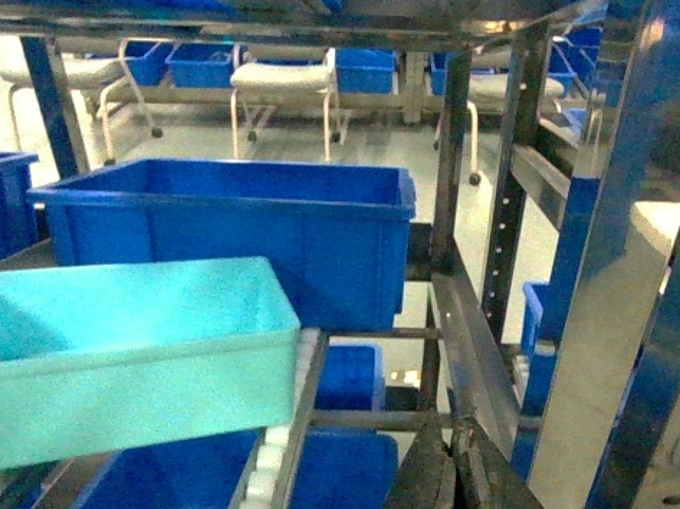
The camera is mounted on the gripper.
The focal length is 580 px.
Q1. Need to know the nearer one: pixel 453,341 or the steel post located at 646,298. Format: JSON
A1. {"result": "steel post located at 646,298"}

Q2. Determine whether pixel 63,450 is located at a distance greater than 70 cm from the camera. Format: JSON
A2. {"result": false}

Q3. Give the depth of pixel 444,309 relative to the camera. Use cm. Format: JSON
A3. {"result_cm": 85.1}

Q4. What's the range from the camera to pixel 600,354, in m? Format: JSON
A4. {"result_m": 0.256}

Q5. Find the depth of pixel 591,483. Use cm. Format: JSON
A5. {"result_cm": 29.5}

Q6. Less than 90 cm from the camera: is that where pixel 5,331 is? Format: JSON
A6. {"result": true}

